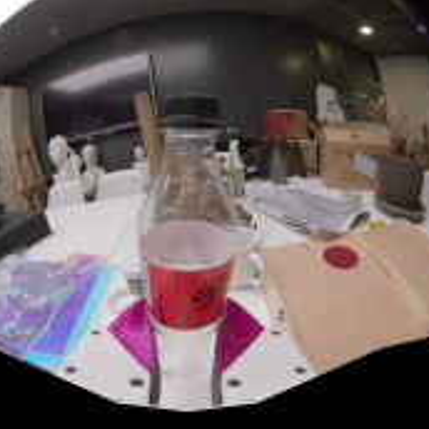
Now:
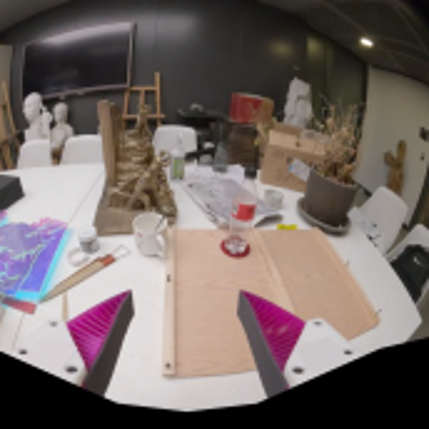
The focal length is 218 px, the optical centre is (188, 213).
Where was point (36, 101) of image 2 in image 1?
[61, 143]
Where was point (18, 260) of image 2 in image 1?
[35, 307]
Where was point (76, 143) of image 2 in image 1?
[109, 180]
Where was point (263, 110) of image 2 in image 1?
[298, 123]
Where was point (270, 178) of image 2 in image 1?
[335, 181]
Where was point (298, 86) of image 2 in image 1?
[324, 91]
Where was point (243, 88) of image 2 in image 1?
[272, 106]
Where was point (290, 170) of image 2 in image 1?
[354, 167]
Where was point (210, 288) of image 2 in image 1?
[336, 314]
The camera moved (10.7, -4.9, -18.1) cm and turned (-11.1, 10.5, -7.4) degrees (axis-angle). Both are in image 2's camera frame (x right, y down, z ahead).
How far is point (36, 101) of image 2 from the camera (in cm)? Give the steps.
In image 1: (61, 143)
Lens distortion: too large to triangulate
Depth ≈ 167.6 cm
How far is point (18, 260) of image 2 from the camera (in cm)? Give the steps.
In image 1: (35, 307)
Lens distortion: too large to triangulate
Depth ≈ 44.3 cm
